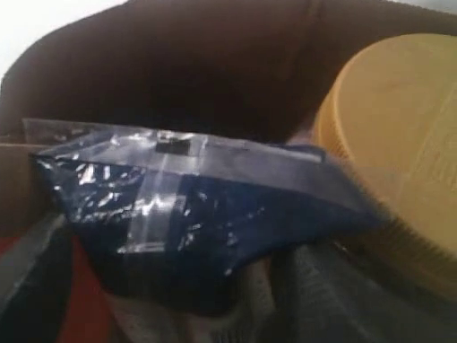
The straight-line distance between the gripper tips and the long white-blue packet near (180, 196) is 1.0 in.
